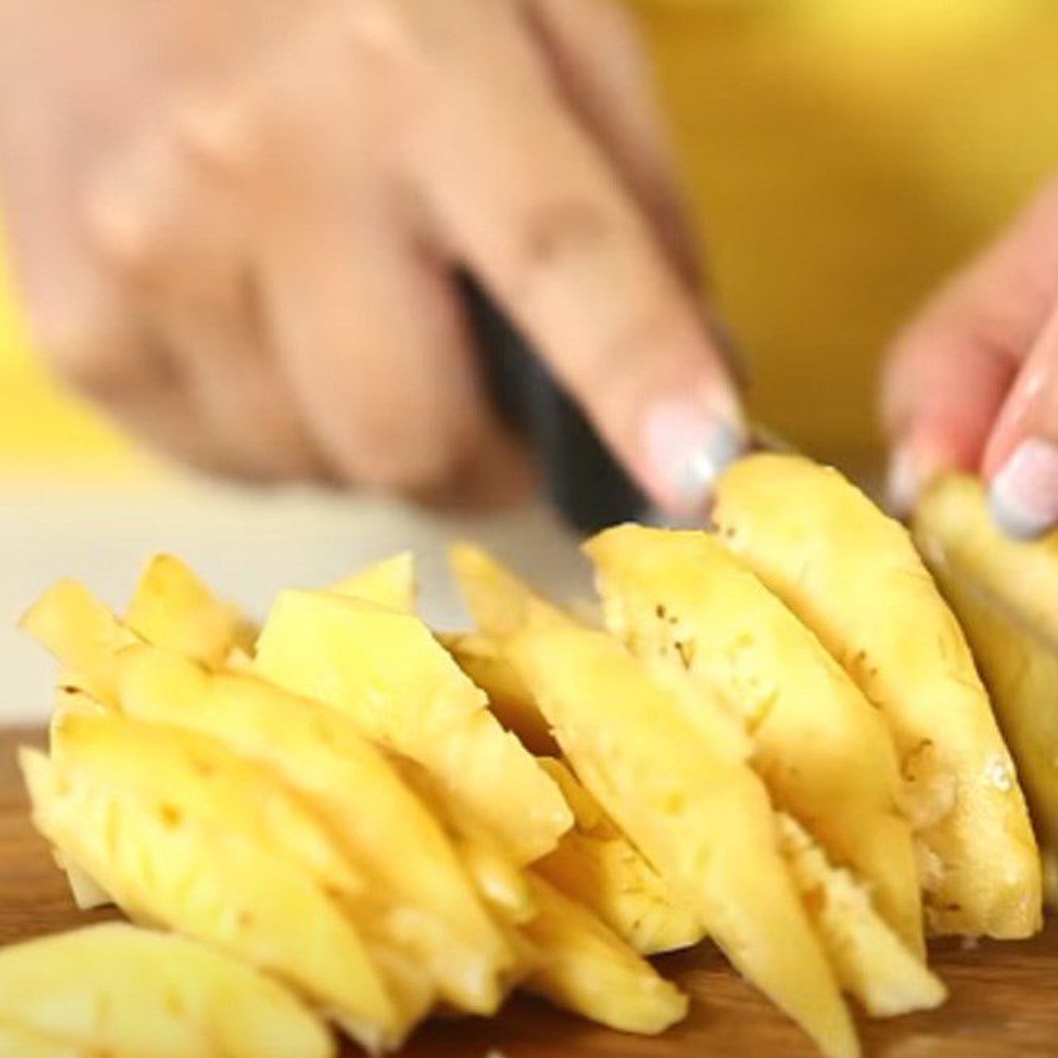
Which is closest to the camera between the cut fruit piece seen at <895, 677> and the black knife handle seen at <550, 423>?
the cut fruit piece

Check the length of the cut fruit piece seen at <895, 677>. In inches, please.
2.3 inches

